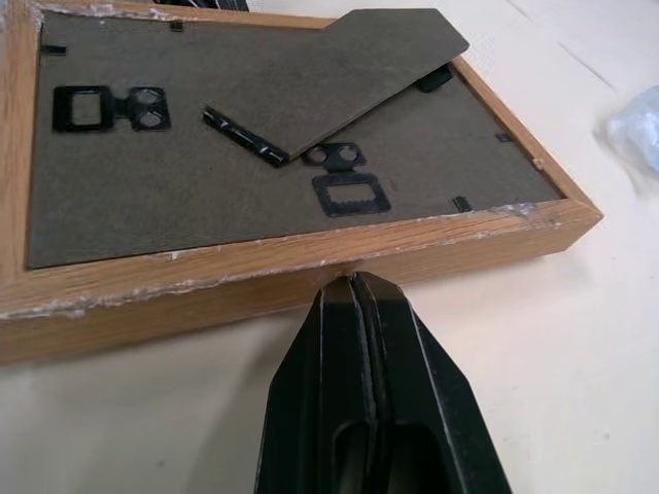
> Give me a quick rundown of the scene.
A wooden picture frame lies face down on a pale surface, showing its dark backing board with a hinged stand and black metal hangers. The gripper's black jaws reach in from the bottom, right by the frame's near edge. There's a bit of clear plastic off to the right.
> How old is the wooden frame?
Can't tell from the photo.
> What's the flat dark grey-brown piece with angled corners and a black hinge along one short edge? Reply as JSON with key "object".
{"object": "easel-style stand leg of a picture frame"}
> Camera-wise, the stand leg at pixel 341,71 or pixel 34,334, which is closer?
Pixel 34,334.
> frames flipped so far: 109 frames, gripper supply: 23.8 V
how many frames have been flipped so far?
109 frames
> Could you check if pixel 431,197 is closer to the camera than 30 centimeters?
Yes.
> Quick one: depth of pixel 350,343? Use centimeters.
Approximately 6.8 centimeters.
